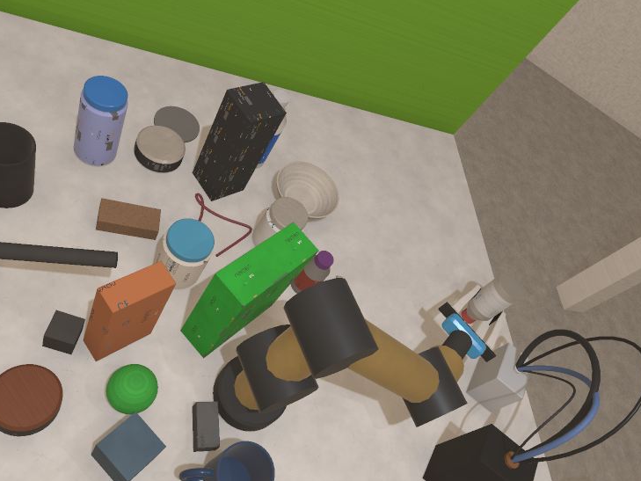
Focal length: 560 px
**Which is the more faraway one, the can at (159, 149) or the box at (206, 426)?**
can

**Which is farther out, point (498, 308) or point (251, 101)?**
point (498, 308)

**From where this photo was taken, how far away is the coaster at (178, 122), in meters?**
1.074

